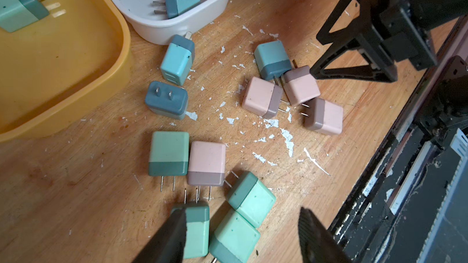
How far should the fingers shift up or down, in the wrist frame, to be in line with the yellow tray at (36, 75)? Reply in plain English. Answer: Shift 1.7 centimeters up to line up.
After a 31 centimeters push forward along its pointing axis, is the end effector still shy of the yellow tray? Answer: no
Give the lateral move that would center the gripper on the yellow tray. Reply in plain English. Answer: Best guess: 23.3 centimeters to the left.
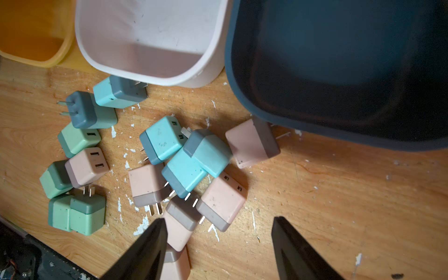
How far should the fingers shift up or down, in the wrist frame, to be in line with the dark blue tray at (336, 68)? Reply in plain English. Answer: Shift 7.5 centimeters up to line up.
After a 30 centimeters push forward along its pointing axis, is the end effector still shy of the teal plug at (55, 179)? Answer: no
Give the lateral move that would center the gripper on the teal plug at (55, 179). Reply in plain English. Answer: Best guess: 25.0 centimeters to the left.
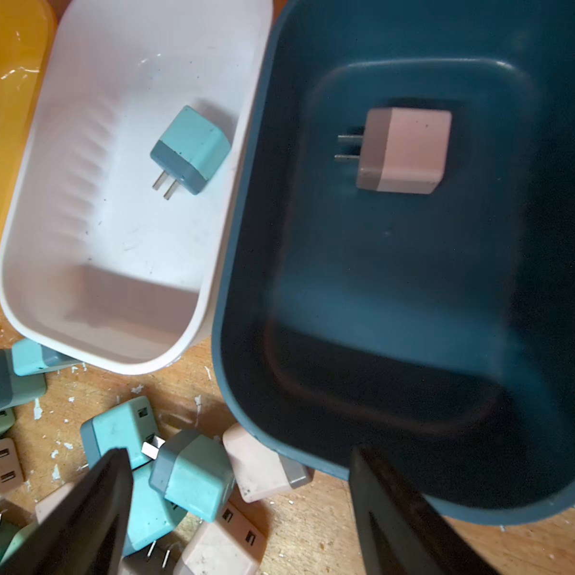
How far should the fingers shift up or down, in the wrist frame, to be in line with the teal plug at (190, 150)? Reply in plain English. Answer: Shift 6.2 centimeters up to line up.
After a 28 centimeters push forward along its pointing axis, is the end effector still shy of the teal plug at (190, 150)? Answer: no
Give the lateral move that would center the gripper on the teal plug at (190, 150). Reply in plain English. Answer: Best guess: 3.7 centimeters to the left.
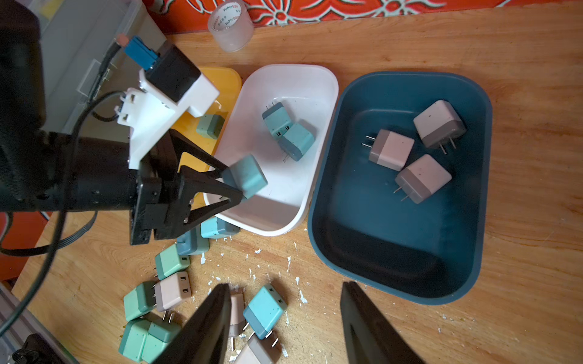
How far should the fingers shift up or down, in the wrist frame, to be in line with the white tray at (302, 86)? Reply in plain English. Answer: Shift 6.1 centimeters up to line up.
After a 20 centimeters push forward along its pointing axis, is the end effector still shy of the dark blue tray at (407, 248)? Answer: no
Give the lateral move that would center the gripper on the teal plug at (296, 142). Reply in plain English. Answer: Best guess: 1.5 centimeters to the right.
